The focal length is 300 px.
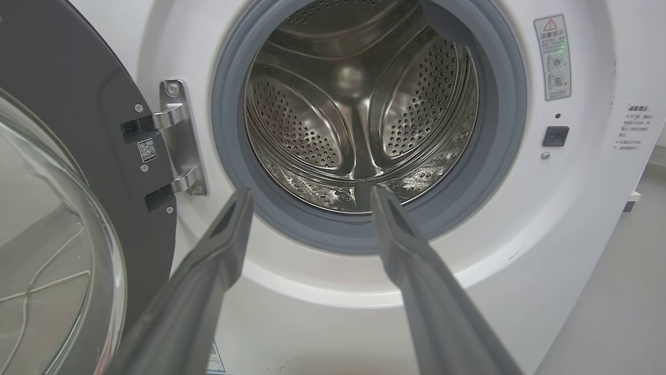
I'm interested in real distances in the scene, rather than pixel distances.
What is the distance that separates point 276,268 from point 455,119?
1.752 ft

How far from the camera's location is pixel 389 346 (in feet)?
1.612

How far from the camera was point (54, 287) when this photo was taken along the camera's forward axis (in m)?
0.239

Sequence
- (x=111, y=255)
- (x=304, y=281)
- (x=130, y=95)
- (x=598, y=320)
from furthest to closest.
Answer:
(x=598, y=320)
(x=304, y=281)
(x=130, y=95)
(x=111, y=255)

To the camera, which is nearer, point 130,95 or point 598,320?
point 130,95

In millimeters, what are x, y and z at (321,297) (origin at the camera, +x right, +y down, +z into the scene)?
(-18, 163, 449)

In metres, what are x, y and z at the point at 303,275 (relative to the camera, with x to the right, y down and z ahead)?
(-0.044, 0.129, 0.448)

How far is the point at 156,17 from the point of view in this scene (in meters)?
0.275

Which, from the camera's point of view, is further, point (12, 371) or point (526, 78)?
point (526, 78)

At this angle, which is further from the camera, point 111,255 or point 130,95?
point 130,95

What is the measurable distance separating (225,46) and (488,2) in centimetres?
25.5

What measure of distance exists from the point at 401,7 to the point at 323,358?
0.674 meters

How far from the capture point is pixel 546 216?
1.219ft

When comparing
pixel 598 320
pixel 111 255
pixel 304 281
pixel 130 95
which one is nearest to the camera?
pixel 111 255

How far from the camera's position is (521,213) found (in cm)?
38.4

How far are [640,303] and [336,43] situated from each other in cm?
91.9

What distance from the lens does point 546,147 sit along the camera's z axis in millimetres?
341

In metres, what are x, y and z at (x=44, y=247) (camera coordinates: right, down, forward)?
(-0.230, 0.049, 0.224)

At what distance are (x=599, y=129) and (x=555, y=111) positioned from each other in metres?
0.046

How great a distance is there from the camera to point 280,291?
1.440 feet

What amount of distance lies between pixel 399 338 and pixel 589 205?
0.314 m

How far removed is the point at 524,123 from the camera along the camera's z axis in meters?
0.326

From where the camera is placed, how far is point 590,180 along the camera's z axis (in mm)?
337
